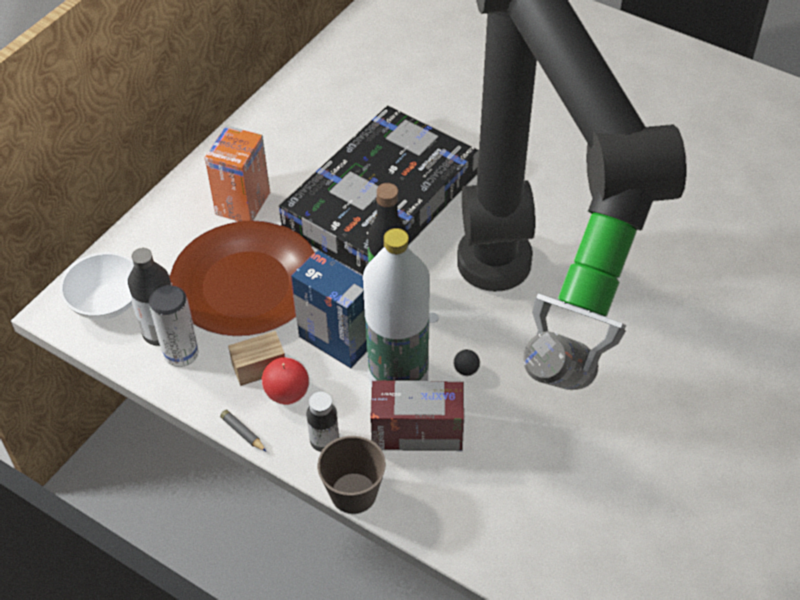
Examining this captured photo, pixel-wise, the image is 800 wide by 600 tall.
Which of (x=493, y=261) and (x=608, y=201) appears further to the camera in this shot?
(x=493, y=261)

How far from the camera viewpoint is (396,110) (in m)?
2.08

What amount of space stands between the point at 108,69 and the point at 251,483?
34.73 inches

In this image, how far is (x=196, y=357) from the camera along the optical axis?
1819mm

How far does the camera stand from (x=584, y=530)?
1639mm

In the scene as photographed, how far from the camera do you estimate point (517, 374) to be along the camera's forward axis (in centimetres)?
180.1

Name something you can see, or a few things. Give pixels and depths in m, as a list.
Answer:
- jar (558, 361): 1.410 m

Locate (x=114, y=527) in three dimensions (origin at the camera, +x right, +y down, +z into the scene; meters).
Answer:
(-0.566, 0.451, 2.419)

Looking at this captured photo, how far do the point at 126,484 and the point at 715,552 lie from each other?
130.2 centimetres

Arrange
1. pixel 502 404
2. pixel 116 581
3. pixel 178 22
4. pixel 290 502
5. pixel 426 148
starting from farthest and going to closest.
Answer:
pixel 290 502, pixel 178 22, pixel 426 148, pixel 502 404, pixel 116 581

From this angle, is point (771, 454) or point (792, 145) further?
point (792, 145)

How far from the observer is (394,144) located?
2024 millimetres

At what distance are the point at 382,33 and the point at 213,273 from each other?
646 mm

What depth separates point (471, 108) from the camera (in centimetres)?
216.4

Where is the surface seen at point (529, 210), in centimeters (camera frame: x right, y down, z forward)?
(19.1, -13.2, 180.0)

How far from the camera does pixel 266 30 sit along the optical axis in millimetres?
2462

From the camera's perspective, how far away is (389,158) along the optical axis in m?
2.00

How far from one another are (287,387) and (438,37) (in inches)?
34.01
